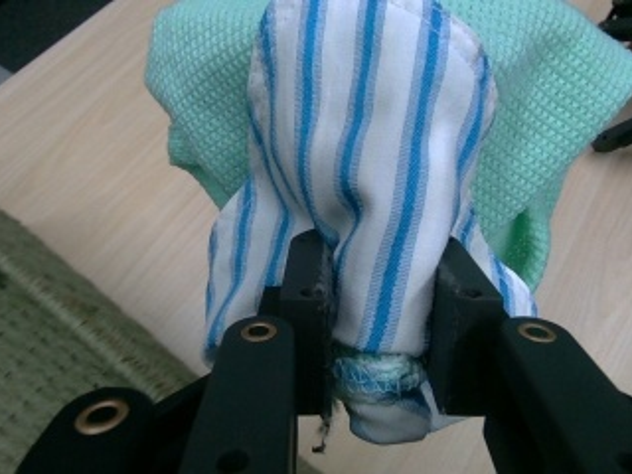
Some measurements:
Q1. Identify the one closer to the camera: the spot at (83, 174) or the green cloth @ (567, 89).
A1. green cloth @ (567, 89)

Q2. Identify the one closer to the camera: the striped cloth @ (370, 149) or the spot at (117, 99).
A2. striped cloth @ (370, 149)

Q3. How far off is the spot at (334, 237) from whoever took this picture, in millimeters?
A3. 95

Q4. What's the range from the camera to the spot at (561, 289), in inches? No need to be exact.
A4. 12

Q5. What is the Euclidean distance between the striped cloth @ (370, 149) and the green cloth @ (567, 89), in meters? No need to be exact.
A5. 0.06

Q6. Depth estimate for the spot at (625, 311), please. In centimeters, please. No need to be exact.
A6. 29

